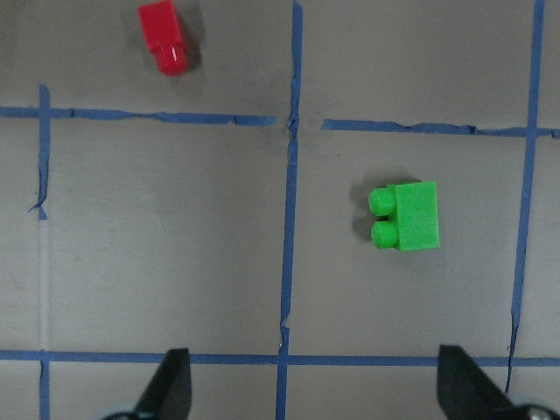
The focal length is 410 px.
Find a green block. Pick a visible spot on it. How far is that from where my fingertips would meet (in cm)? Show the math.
Where the fingertips would meet: pixel (311, 356), depth ≈ 16.0 cm
Green block: pixel (407, 206), depth ≈ 37.6 cm
Ahead = object depth − fingertip depth = 37.6 − 16.0 = 21.6 cm
Right of the fingertips ≈ 10.4 cm
Down from the fingertips ≈ -6.1 cm
Total distance = √(ahead² + right² + down²) = √(21.6² + 10.4² + (-6.1)²) = 24.7 cm
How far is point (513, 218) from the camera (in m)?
0.417
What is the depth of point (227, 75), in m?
0.394
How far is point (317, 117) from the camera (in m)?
0.400
